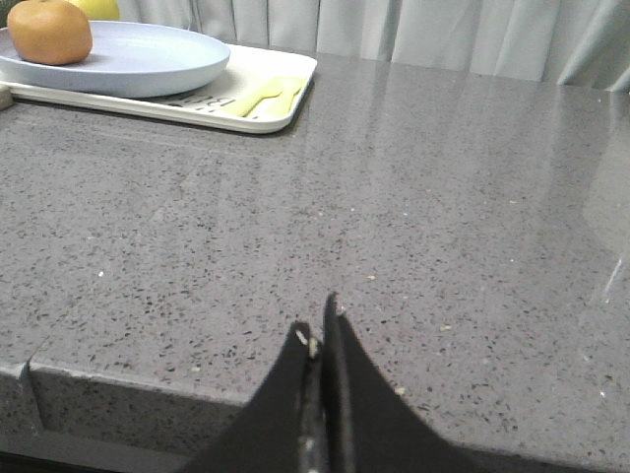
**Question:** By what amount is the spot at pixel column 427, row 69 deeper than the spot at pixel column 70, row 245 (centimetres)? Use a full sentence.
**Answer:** How much farther the spot at pixel column 427, row 69 is than the spot at pixel column 70, row 245 from the camera: 45.4 cm.

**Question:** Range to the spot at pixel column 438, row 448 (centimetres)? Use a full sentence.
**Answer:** Along the camera's viewing axis, the spot at pixel column 438, row 448 is 6.5 cm out.

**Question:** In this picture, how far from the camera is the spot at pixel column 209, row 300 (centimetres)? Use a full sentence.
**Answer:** The spot at pixel column 209, row 300 appears at a camera distance of 22.3 cm.

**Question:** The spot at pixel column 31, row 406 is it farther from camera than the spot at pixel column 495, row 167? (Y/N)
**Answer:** N.

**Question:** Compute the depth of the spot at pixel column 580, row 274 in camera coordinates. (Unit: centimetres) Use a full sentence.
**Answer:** From where the picture was taken, the spot at pixel column 580, row 274 is about 27.5 cm away.

